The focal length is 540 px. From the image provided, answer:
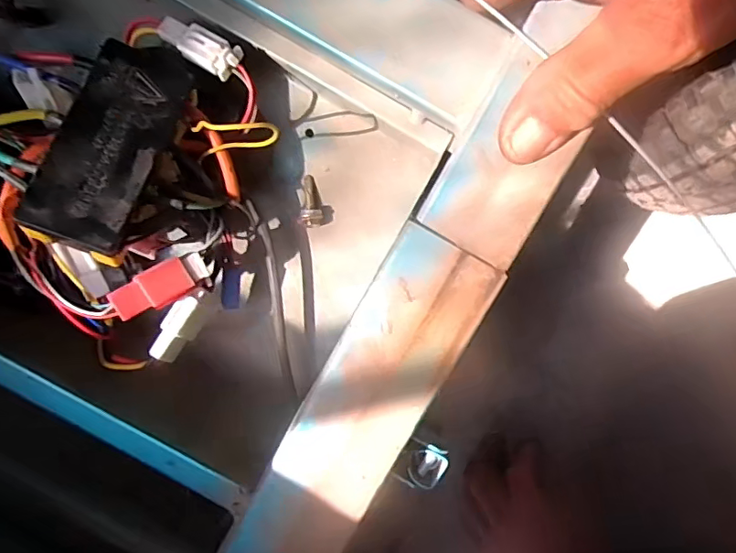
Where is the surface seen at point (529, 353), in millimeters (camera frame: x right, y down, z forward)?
(157, 75, 512)

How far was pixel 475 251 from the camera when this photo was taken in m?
0.199

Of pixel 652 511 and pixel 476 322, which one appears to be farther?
pixel 652 511

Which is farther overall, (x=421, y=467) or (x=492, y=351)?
(x=492, y=351)

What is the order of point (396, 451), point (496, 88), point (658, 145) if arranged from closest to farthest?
point (496, 88) < point (396, 451) < point (658, 145)

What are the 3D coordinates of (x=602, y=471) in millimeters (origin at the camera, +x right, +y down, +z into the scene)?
(212, 176, 475)

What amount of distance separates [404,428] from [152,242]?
13.0 centimetres

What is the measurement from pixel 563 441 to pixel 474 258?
362 millimetres

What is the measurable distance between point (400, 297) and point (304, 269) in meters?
0.084

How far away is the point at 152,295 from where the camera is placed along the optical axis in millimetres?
223

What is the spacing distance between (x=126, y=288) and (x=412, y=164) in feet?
0.448

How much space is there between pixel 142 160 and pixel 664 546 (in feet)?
1.608

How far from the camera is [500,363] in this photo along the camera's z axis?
0.514 metres

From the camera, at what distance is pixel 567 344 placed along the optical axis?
50.4 cm

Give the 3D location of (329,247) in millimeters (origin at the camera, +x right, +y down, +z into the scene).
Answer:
(-19, -14, 268)

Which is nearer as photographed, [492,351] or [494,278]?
[494,278]

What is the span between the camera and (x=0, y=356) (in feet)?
0.778

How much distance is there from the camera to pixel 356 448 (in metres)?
0.213

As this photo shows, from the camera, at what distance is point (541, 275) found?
1.682 feet

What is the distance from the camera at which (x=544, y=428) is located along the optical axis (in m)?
0.497

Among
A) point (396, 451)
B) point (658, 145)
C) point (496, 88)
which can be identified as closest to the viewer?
point (496, 88)

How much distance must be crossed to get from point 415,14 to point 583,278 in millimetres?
367

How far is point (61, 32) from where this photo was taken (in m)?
0.269
